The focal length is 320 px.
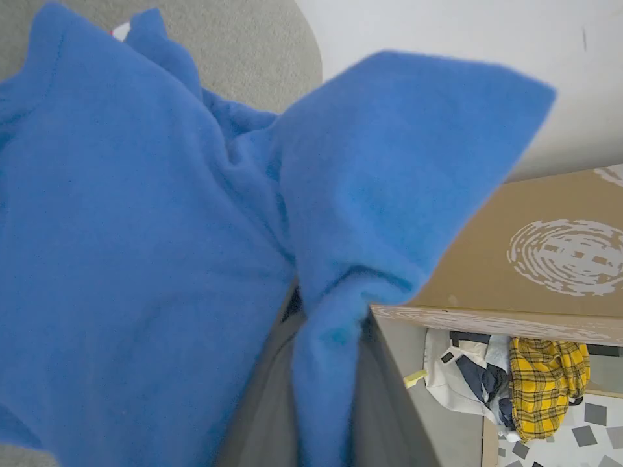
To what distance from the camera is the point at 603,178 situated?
0.49 metres

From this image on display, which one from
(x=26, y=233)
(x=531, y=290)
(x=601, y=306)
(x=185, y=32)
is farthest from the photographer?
(x=531, y=290)

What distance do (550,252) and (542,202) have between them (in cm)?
9.8

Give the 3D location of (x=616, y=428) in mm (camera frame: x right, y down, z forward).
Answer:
(1074, 690, 1027)

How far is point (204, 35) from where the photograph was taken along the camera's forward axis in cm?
22.8

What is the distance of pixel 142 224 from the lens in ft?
0.40

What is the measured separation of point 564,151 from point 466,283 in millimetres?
297

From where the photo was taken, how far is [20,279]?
115mm

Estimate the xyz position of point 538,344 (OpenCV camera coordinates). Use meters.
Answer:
(0.636, 0.313, 0.858)

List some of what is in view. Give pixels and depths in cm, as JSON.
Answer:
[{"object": "garment", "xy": [108, 227], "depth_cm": 12.0}]

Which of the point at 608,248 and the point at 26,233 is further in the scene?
the point at 608,248

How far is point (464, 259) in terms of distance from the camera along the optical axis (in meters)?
0.60

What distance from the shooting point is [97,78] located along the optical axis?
0.432 feet

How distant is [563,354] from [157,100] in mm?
1099

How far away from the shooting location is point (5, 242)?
4.55 inches

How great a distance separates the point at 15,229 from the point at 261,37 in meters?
0.24

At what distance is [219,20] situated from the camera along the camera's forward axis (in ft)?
0.79

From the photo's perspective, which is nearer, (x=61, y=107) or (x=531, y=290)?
(x=61, y=107)
